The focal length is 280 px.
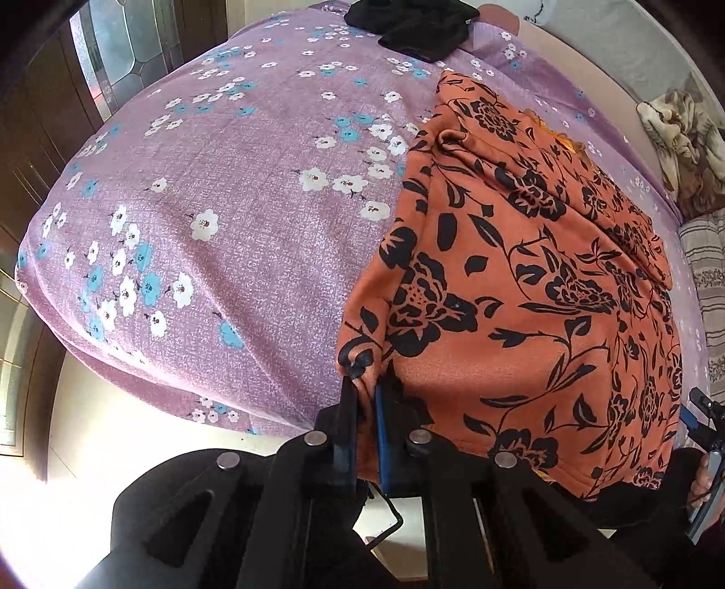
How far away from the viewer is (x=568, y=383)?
0.463 feet

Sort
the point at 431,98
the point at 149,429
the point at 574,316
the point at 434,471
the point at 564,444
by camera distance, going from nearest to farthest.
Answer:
the point at 434,471 → the point at 564,444 → the point at 574,316 → the point at 431,98 → the point at 149,429

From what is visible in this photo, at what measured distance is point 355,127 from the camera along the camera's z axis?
21.9 cm

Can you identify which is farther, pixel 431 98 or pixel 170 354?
pixel 431 98

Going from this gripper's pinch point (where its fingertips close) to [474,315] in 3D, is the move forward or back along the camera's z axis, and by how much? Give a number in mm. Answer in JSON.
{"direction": "forward", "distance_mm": 28}

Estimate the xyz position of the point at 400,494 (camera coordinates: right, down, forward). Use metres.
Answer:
(0.011, 0.050, 0.064)

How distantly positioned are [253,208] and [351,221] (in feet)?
0.22

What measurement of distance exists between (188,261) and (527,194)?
0.901 ft

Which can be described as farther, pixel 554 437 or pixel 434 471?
pixel 554 437

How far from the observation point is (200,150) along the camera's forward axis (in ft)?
0.61

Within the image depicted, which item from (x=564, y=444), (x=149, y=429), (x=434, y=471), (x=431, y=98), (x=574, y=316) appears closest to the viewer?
(x=434, y=471)

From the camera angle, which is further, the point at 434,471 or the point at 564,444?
the point at 564,444

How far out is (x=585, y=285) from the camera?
18.5cm

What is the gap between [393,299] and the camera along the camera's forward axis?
14.9cm

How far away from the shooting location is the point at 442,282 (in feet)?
0.54

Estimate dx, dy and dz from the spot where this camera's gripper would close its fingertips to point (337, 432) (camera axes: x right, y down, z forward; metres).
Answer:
(-0.007, 0.004, -0.048)

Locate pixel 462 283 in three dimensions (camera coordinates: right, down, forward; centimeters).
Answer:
(6.4, -1.7, 16.5)

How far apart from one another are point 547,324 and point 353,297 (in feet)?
0.44

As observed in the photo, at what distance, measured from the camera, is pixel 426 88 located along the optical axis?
0.953 ft

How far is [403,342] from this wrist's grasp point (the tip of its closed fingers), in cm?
3.3

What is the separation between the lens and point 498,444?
0.453 ft

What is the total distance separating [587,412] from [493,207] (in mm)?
171

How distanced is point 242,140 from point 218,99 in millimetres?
119

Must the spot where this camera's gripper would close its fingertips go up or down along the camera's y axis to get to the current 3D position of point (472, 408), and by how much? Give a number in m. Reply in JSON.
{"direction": "down", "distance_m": 0.020}

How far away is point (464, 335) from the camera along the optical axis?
15.2 centimetres

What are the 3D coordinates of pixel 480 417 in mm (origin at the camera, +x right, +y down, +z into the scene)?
(68, 61, 141)

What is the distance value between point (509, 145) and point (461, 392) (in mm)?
263
